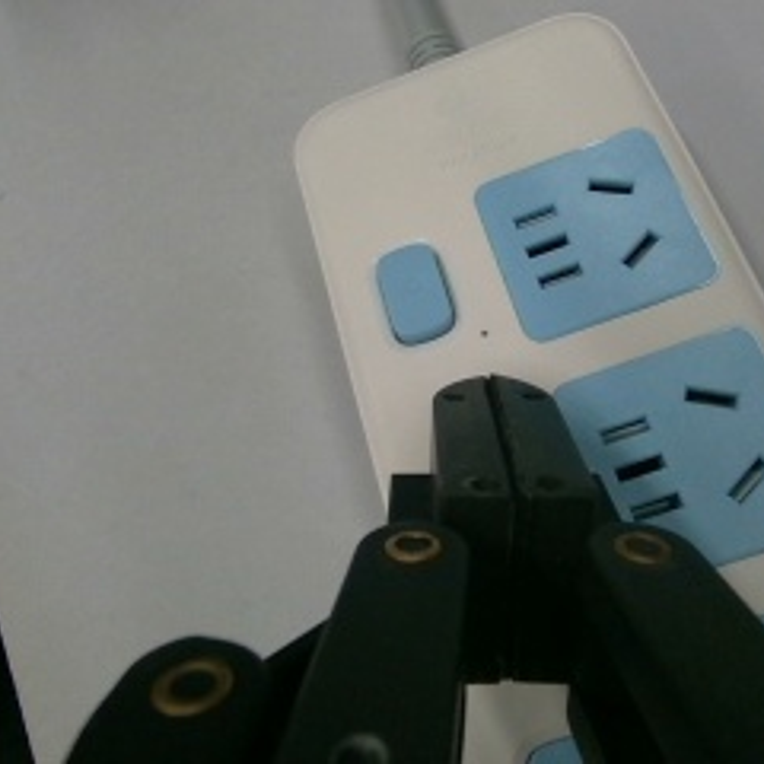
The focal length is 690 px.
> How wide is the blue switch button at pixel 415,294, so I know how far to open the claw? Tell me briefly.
The blue switch button at pixel 415,294: about 1.2 centimetres.
